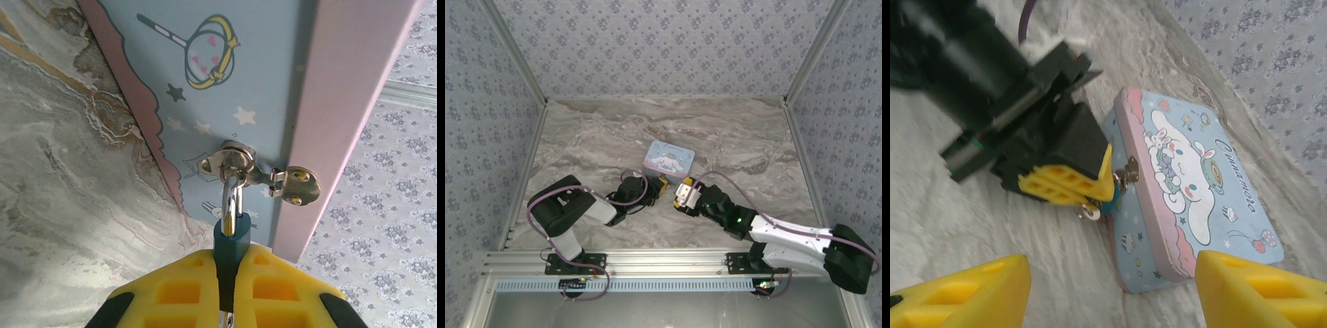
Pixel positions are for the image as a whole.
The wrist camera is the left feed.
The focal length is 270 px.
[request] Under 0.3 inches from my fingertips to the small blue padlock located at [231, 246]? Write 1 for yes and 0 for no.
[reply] 0
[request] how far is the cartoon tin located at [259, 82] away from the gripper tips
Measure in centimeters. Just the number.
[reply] 6.2
